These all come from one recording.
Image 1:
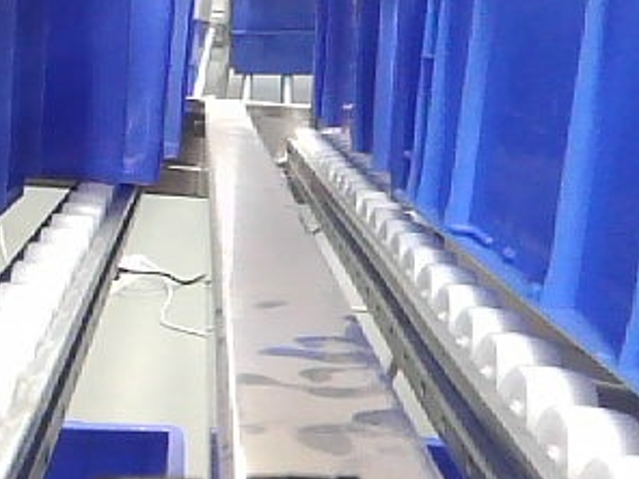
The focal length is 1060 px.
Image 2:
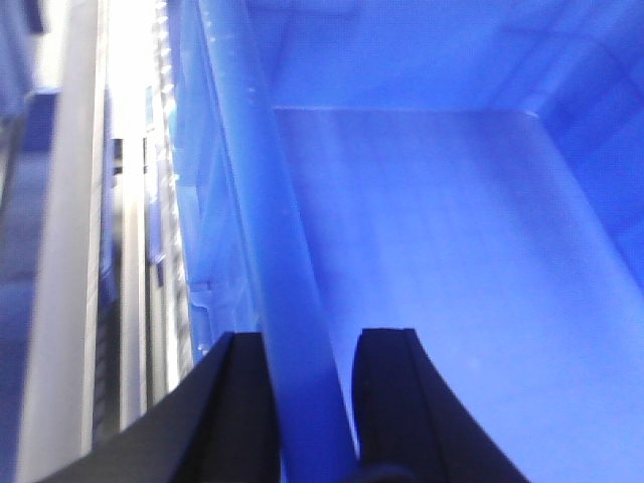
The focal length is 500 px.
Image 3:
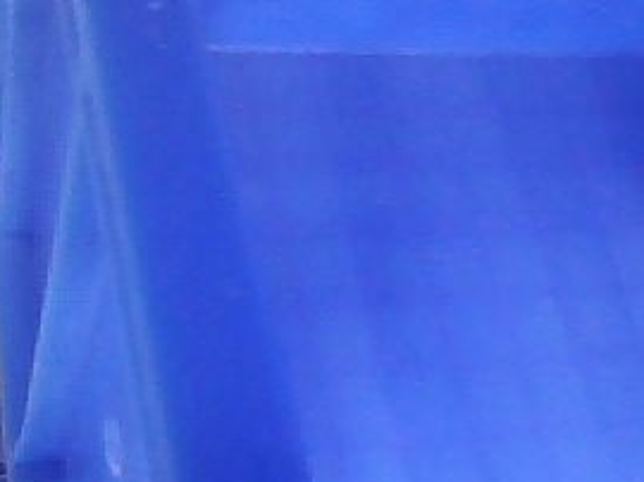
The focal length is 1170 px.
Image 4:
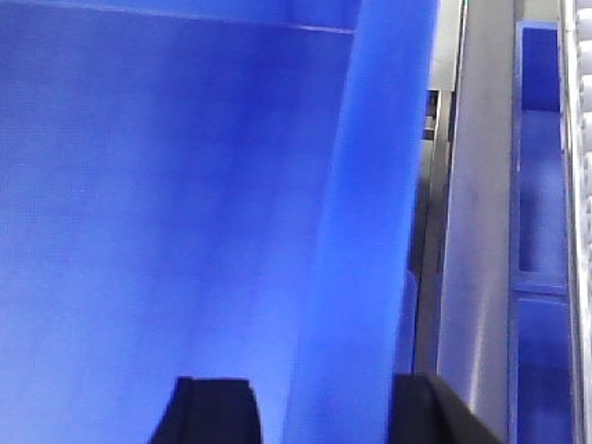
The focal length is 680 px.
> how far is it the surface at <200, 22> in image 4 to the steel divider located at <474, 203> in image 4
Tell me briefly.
0.172 m
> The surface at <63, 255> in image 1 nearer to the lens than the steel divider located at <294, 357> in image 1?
no
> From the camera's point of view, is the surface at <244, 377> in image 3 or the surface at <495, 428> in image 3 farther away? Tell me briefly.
The surface at <495, 428> in image 3.
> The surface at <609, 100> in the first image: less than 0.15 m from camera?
no
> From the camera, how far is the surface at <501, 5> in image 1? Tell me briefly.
Roughly 0.431 m from the viewpoint.
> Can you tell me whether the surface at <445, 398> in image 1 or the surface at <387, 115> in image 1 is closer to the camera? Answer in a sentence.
The surface at <445, 398> in image 1 sits closer.
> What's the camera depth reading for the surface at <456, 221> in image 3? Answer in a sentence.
It's about 0.357 m away.
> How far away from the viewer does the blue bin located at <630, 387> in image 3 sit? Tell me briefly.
Approximately 0.340 m.
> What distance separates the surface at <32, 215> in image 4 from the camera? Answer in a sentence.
I'd say 0.301 m.
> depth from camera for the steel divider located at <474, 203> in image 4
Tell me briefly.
About 0.373 m from the camera.
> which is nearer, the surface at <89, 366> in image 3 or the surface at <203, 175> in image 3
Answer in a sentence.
The surface at <203, 175> in image 3 is in front.
